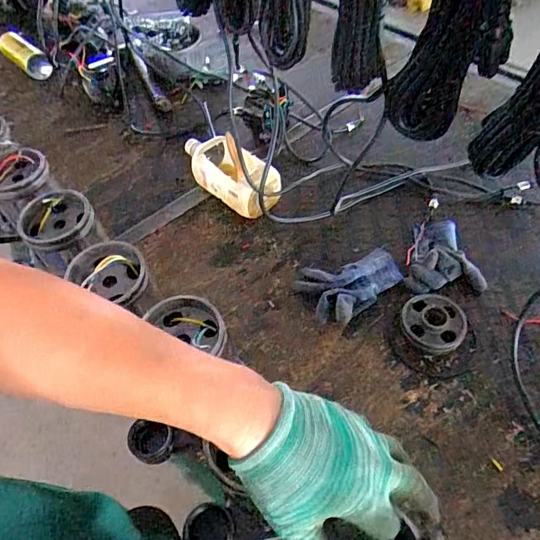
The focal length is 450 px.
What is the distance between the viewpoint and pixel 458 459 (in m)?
0.555

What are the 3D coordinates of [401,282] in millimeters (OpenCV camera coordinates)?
(206, 20, 708)

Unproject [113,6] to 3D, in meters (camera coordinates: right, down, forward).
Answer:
(-0.385, -0.649, 1.108)

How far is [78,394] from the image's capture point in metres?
0.313

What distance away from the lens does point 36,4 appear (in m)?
1.238

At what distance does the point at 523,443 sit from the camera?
56.3 cm

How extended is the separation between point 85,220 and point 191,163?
1.096ft

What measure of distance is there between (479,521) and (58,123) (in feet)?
3.810

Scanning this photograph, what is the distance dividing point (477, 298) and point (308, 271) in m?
0.263

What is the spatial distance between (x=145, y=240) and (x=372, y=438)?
569mm

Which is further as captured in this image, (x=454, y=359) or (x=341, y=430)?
(x=454, y=359)

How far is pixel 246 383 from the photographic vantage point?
0.322 m

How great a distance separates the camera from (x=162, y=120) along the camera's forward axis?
1006 millimetres

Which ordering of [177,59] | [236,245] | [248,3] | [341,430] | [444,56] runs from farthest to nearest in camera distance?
[177,59], [236,245], [248,3], [444,56], [341,430]

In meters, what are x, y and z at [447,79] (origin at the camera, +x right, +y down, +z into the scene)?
(0.171, -0.183, 0.433)

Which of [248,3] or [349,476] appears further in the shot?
[248,3]

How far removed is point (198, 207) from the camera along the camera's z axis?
2.744 feet

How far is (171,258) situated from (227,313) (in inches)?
5.92

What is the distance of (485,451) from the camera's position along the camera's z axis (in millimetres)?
561

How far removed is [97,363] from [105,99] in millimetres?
890

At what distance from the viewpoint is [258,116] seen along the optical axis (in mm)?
960

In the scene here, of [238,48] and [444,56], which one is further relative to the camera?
[238,48]

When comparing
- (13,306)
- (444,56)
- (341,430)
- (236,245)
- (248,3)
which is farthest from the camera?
(236,245)
